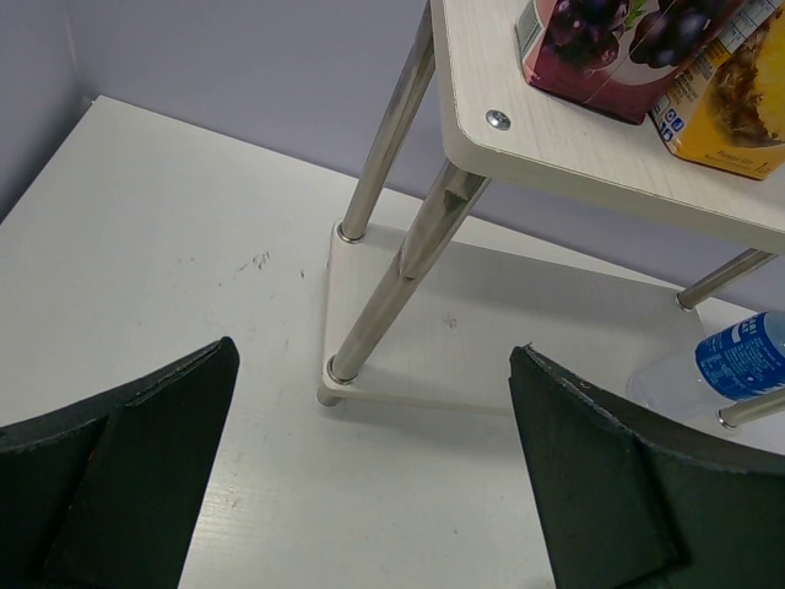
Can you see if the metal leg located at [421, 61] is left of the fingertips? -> no
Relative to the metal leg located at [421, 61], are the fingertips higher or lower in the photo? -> lower
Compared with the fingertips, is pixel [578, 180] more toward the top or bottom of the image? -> top
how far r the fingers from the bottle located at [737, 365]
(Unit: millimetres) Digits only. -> 421
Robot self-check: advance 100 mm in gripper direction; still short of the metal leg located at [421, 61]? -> yes
